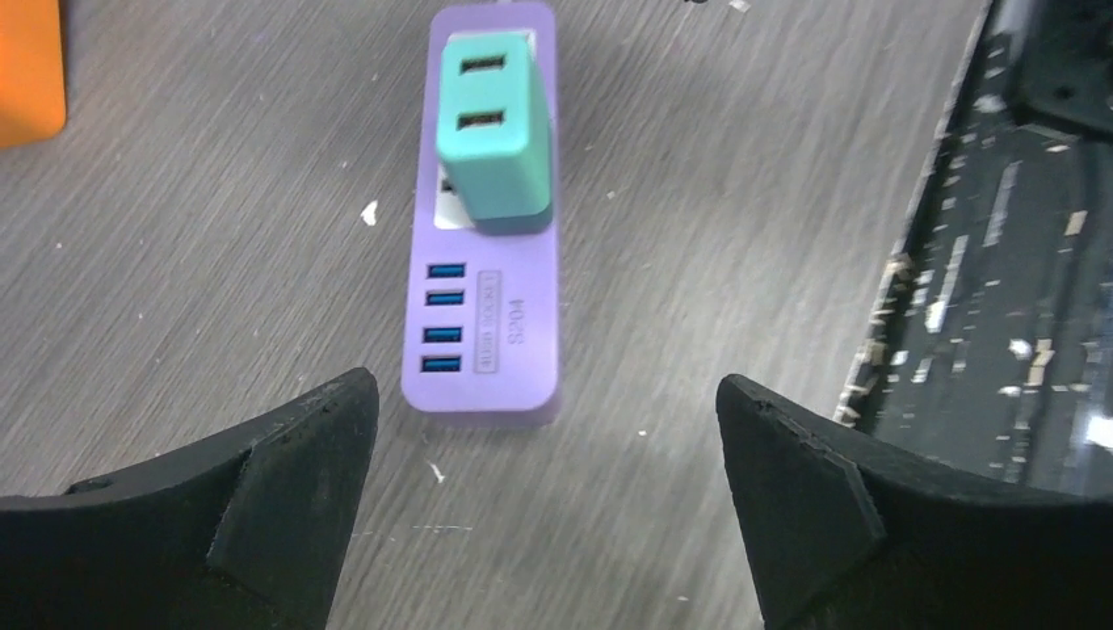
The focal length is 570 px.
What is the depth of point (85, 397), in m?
0.209
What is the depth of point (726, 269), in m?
0.211
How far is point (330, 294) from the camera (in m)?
0.217
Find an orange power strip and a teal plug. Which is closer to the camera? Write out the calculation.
Orange power strip: pixel (33, 78), depth: about 23.5 cm
Teal plug: pixel (492, 117), depth: about 15.0 cm
Comparison: 15.0 < 23.5
Closer: teal plug
